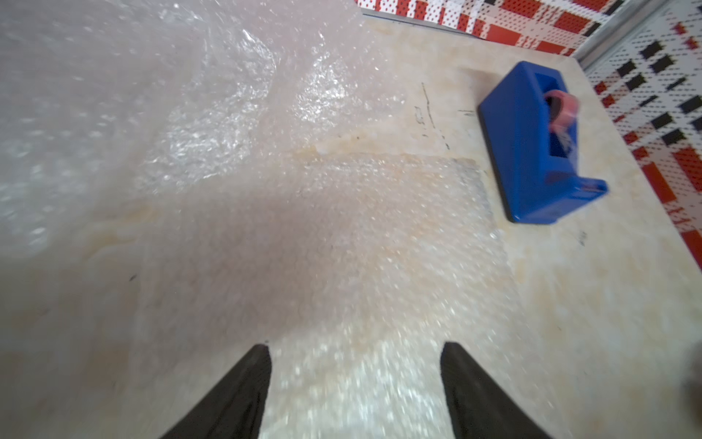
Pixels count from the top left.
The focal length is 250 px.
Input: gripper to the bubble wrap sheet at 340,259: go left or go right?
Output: left
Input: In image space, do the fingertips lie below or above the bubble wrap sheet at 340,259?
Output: below
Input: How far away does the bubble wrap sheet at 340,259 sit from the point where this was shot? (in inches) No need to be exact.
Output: 8
